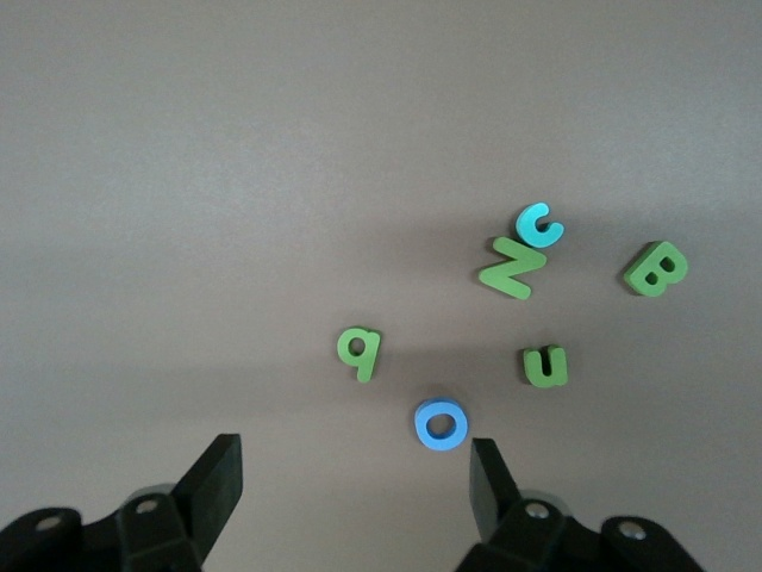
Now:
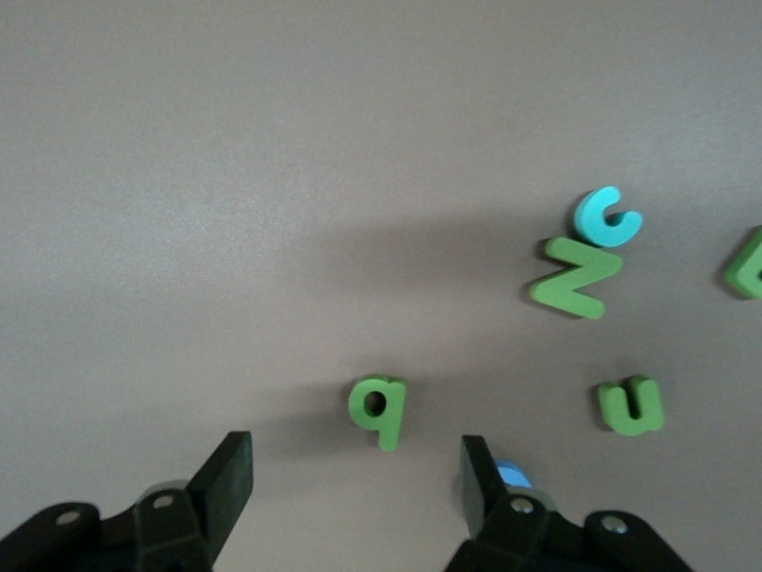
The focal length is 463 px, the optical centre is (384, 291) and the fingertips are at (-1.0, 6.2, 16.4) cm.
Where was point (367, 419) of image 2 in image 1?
[350, 358]
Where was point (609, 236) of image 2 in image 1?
[538, 239]
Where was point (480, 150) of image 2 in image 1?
[451, 167]
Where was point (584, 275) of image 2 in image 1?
[517, 266]
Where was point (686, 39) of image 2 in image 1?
[611, 94]
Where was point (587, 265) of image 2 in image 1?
[521, 259]
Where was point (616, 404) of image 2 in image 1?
[533, 364]
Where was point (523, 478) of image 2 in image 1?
[462, 413]
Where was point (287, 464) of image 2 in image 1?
[287, 386]
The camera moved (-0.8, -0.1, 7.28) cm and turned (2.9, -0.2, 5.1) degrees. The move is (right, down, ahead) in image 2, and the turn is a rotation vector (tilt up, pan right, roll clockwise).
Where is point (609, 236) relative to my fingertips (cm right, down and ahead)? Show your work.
Match in image 1: (538, 239)
Lens distortion: small
Without the rotation = (538, 239) rotated by (-2.9, 0.2, -5.1) degrees = (535, 249)
Parallax in x = 535 - 609 = -74 px
Pixels from centre = 535 - 384 = 151 px
Depth = (focal length * move right - pixels from centre * move ahead) / parallax = (463 * (-0.8) - 151 * 7.28) / (-74) = (-370.4 - 1099.28) / (-74) = -1469.68 / (-74) = 19.9 cm
Right of the camera = (x - centre x) * depth / focal length = (609 - 384) * 19.9 / 463 = 9.7 cm
Down from the camera = (y - centre y) * depth / focal length = (236 - 291) * 19.9 / 463 = -2.4 cm
Offset = (right, down, depth) - fingertips = (9.7, -2.4, 19.9) - (-1.0, 6.2, 16.4) = (10.7, -8.6, 3.5) cm
Would the fingertips close on that exact spot? no
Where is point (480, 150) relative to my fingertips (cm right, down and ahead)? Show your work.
Match in image 1: (451, 167)
Lens distortion: small
Without the rotation = (451, 167) rotated by (-2.9, 0.2, -5.1) degrees = (442, 186)
Parallax in x = 442 - 480 = -38 px
Pixels from centre = 442 - 384 = 58 px
Depth = (focal length * move right - pixels from centre * move ahead) / parallax = (463 * (-0.8) - 58 * 7.28) / (-38) = (-370.4 - 422.24) / (-38) = -792.64 / (-38) = 20.9 cm
Right of the camera = (x - centre x) * depth / focal length = (480 - 384) * 20.9 / 463 = 4.3 cm
Down from the camera = (y - centre y) * depth / focal length = (150 - 291) * 20.9 / 463 = -6.4 cm
Offset = (right, down, depth) - fingertips = (4.3, -6.4, 20.9) - (-1.0, 6.2, 16.4) = (5.3, -12.6, 4.5) cm
Would the fingertips close on that exact spot? no
